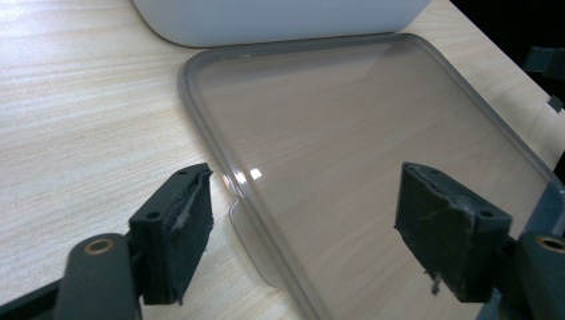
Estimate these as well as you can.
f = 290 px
camera range to the spot at pixel 308,306 (centimetres)	13.3
farther object (the spot at pixel 156,267 | the spot at pixel 267,150)	spot at pixel 267,150
the spot at pixel 145,226 depth (from camera) (centimetres)	6.3
farther from lens, the spot at pixel 59,55 or the spot at pixel 41,263	spot at pixel 59,55
the spot at pixel 19,150 depth (from camera) (centimetres)	11.8
Distance (the spot at pixel 308,306, the spot at pixel 41,263) (centimetres)	10.7
